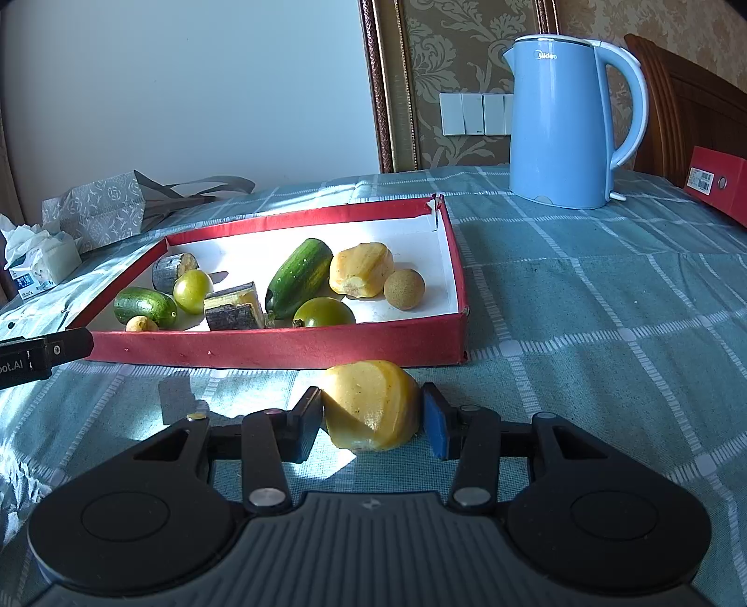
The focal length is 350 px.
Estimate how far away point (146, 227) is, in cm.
50.7
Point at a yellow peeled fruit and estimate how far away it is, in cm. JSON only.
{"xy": [371, 404], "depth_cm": 12.7}
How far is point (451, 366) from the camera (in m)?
0.190
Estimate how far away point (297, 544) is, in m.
0.045
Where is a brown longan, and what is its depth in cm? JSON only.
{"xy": [404, 290], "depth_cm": 22.3}
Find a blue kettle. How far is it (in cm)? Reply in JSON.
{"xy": [560, 122], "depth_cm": 34.3}
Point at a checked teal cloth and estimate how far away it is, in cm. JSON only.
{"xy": [607, 327], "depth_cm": 19.5}
